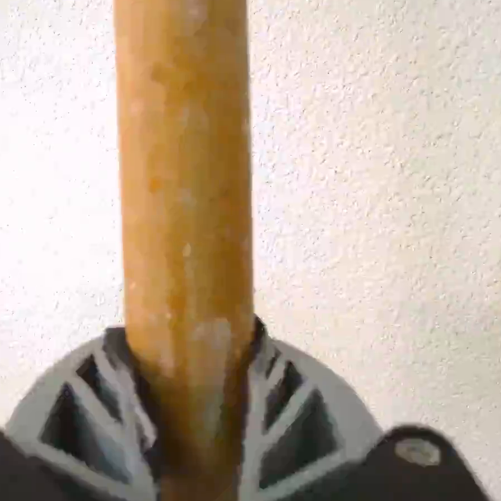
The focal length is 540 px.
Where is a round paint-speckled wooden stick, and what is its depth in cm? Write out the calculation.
Location: (182, 30)
Edge pixels: (117, 138), (250, 134)
Apparent size = sqrt((250 - 117)^2 + (138 - 134)^2) = 133 px
True size: about 2.3 cm
Distance = focal length * true size / apparent size = 540 * 2.3 / 133 = 9.3 cm
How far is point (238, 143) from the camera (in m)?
0.094
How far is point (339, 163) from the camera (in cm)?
37.5
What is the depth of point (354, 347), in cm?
39.7
